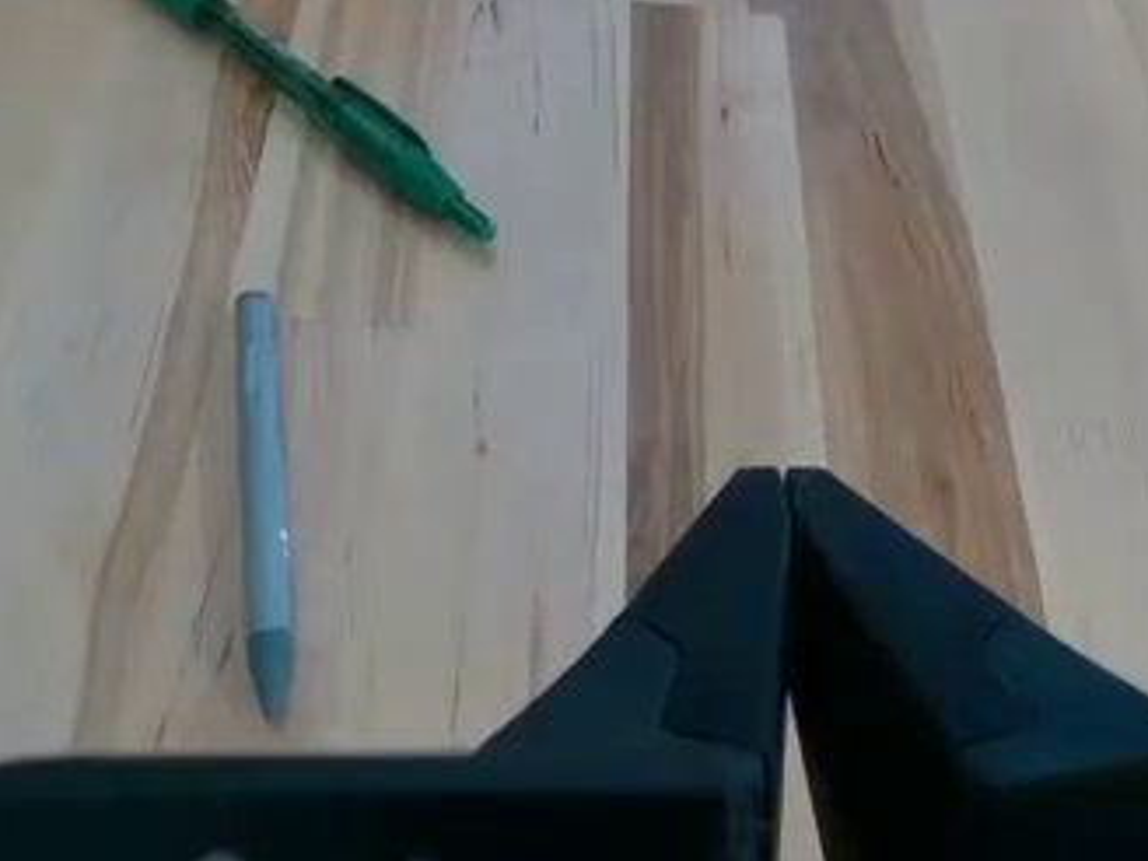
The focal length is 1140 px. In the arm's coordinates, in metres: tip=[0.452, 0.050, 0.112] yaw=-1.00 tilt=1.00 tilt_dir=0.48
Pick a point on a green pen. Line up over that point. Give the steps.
Green pen: pixel (379, 141)
Spot straight below the gripper: (651, 803)
Error right in the picture ~ -0.069 m
Error up in the picture ~ 0.141 m
Picture right, in the arm's axes = (cos(yaw), sin(yaw)) = (cos(-1.00), sin(-1.00)) = (0.540, -0.841)
Picture up, in the arm's axes = (-sin(yaw), cos(yaw)) = (0.841, 0.540)
Move = error right * picture right + error up * picture up = -0.069 * (0.540, -0.841) + 0.141 * (0.841, 0.540) = (0.081, 0.134) m
Target = tip + move = (0.452, 0.050) + (0.081, 0.134) = (0.533, 0.184) m
Length of the move = sqrt(0.081**2 + 0.134**2) = 0.157 m
Lined up to begin with (within 0.02 m)? 0.157 >= 0.02, so no
